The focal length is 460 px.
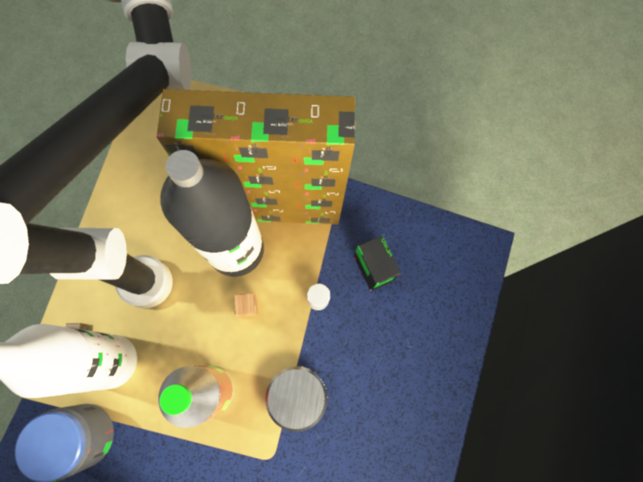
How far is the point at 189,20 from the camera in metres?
1.76

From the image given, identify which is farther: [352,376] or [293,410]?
[352,376]

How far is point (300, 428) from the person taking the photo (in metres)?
0.62

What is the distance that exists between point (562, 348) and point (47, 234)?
660mm

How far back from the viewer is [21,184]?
35.1 cm

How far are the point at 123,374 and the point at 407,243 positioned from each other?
45.3cm

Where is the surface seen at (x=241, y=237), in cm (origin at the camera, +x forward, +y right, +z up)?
(54.9, -9.5, 0.4)

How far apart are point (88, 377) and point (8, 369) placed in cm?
11.7

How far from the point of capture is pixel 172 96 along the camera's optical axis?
475mm

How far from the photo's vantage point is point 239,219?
0.50 m

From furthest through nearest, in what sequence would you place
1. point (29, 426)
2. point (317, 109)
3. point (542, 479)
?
1. point (542, 479)
2. point (29, 426)
3. point (317, 109)

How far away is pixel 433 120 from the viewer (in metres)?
1.68

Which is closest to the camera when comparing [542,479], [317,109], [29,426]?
[317,109]

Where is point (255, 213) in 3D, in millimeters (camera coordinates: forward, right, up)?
(689, -99, 41)

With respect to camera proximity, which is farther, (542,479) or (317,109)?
(542,479)

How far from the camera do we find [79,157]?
40.6 centimetres

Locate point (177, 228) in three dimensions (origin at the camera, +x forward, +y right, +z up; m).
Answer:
(0.482, -0.150, 0.013)

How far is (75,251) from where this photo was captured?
44.0 cm

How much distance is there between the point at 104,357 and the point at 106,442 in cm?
14.0

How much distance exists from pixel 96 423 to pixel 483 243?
0.61 metres

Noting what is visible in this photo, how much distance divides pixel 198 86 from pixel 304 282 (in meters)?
0.38

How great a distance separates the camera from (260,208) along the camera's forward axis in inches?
26.25
